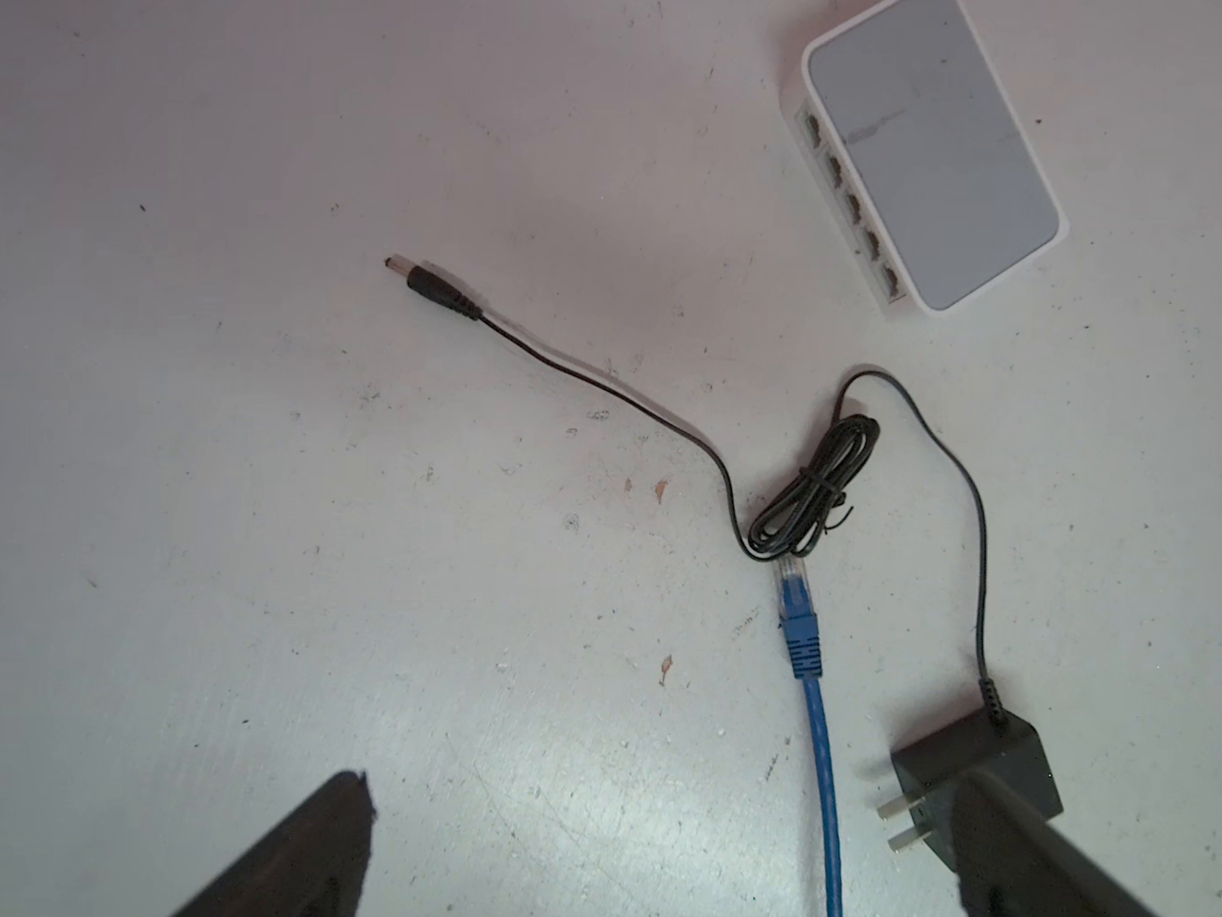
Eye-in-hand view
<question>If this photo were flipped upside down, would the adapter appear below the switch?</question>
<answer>no</answer>
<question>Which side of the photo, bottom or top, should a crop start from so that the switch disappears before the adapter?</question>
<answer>top</answer>
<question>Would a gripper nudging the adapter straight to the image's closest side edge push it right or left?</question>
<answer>right</answer>
